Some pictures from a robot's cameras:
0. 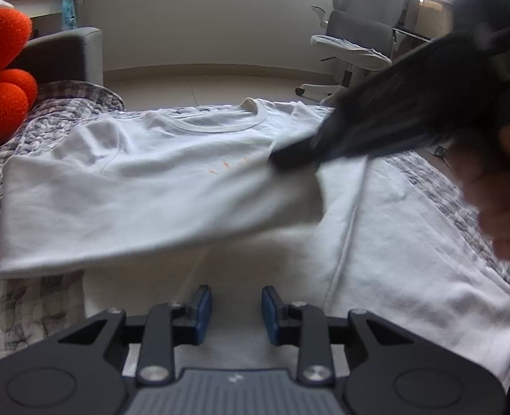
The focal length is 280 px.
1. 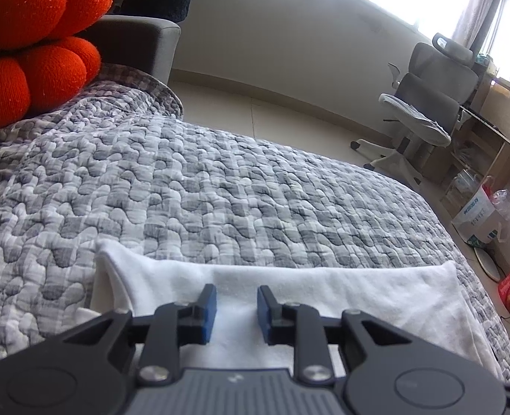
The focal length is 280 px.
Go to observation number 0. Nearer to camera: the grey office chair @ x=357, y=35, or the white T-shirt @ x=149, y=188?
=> white T-shirt
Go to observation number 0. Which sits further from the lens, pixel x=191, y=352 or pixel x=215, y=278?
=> pixel x=215, y=278
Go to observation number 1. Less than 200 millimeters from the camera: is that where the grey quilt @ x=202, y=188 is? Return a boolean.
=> False
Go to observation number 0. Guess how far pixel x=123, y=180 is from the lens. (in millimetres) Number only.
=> 225
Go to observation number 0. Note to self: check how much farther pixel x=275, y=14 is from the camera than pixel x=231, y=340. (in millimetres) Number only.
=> 1654
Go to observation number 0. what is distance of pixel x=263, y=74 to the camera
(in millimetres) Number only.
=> 2115
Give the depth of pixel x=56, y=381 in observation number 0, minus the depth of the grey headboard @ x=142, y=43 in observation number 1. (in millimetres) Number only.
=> -419
